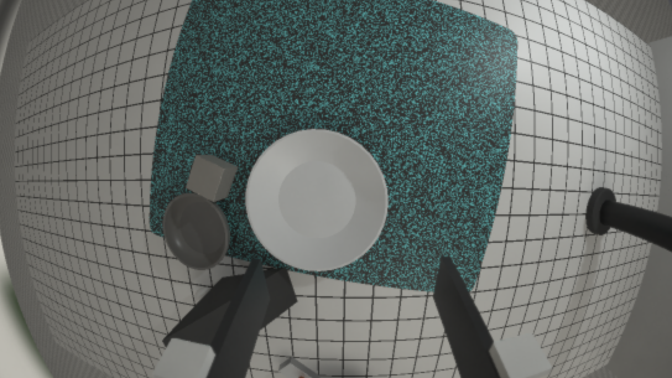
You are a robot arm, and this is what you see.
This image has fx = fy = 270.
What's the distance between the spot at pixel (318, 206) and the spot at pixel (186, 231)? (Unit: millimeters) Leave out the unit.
205

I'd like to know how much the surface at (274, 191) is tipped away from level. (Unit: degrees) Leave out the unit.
23

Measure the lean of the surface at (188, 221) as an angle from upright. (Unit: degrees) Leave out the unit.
90

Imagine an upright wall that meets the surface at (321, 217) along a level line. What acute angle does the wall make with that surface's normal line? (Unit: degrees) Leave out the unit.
0

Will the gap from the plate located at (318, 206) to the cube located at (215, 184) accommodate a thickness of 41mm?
no

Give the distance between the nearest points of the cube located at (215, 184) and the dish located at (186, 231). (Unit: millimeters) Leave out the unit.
5

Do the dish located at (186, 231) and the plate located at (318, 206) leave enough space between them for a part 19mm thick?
yes

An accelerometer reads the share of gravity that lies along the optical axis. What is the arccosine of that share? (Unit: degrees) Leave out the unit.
7

